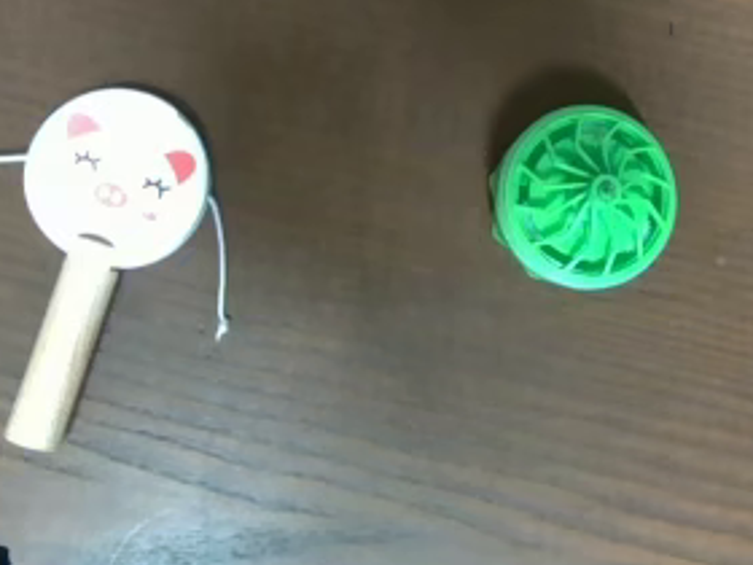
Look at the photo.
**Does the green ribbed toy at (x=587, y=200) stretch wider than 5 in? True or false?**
False

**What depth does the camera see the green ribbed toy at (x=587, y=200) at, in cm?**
24.1 cm

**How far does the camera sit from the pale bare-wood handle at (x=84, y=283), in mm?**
240 mm

